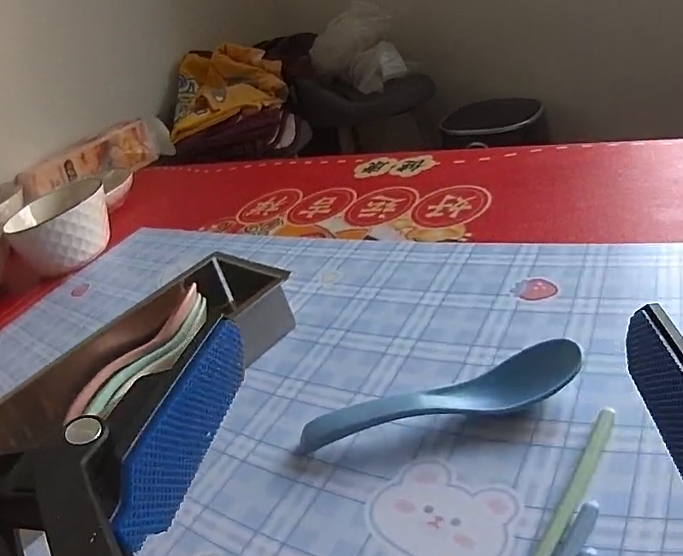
1. Which is the far one, the spot at pixel (x=160, y=60) or the spot at pixel (x=203, y=530)?
The spot at pixel (x=160, y=60).
2. distance from the spot at pixel (x=626, y=51) to the spot at pixel (x=147, y=104)?
108.7 cm.
3. In this picture, how far from the camera is the spot at pixel (x=147, y=104)?
108.0 cm.
4. Can you tell how much farther the camera is from the spot at pixel (x=488, y=40) than from the spot at pixel (x=626, y=51)?
15.7 cm.
5. Range to the spot at pixel (x=632, y=86)?
101.1 cm.
6. distance from camera to the spot at pixel (x=457, y=415)?
25.9 cm.
